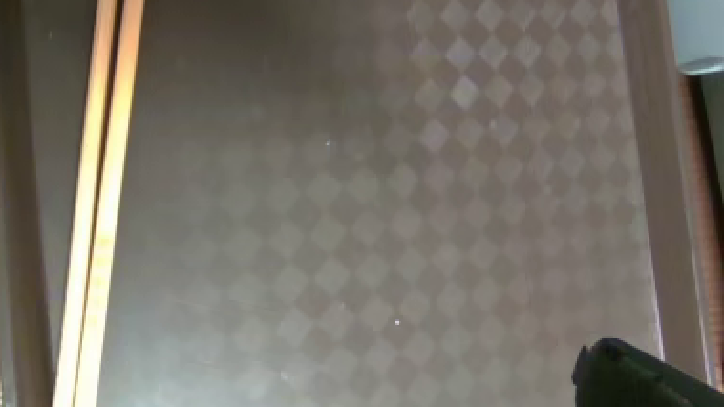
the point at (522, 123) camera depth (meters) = 0.293
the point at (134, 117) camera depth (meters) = 0.225
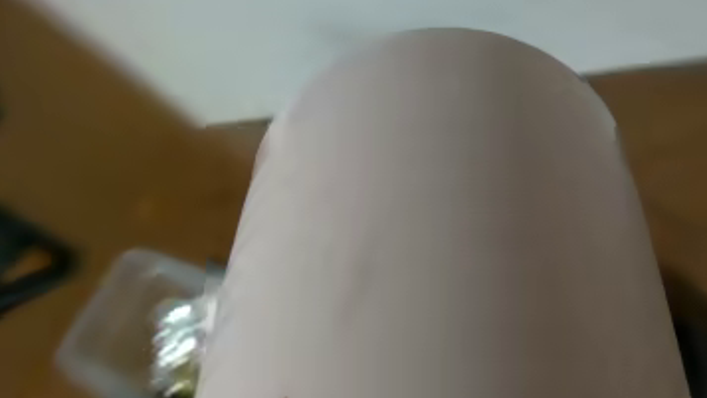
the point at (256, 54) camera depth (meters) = 0.815
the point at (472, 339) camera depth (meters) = 0.064
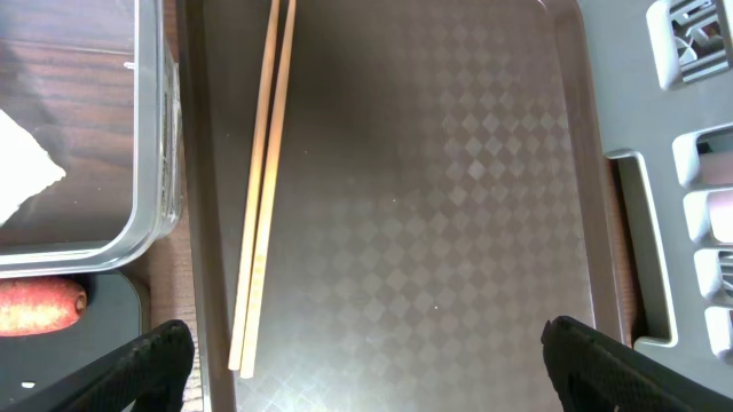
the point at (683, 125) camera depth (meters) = 0.259
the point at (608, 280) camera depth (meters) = 0.293
